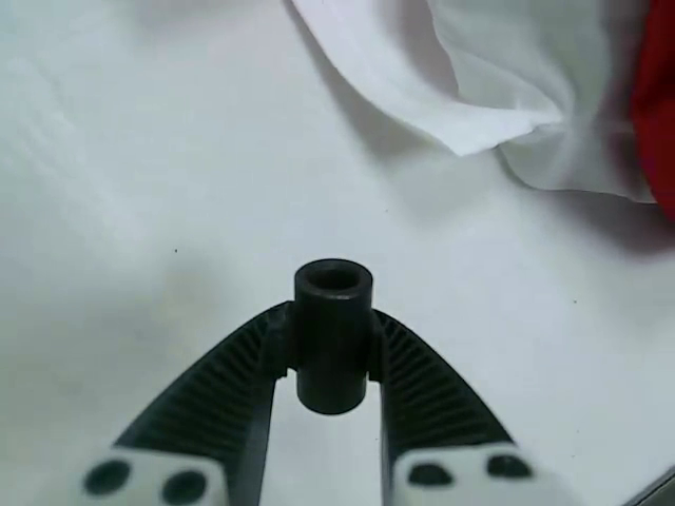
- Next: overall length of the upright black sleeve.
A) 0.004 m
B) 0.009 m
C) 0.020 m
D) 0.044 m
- D) 0.044 m
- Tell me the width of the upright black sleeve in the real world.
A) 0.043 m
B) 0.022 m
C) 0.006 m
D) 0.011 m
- B) 0.022 m
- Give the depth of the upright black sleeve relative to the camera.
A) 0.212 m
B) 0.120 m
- B) 0.120 m
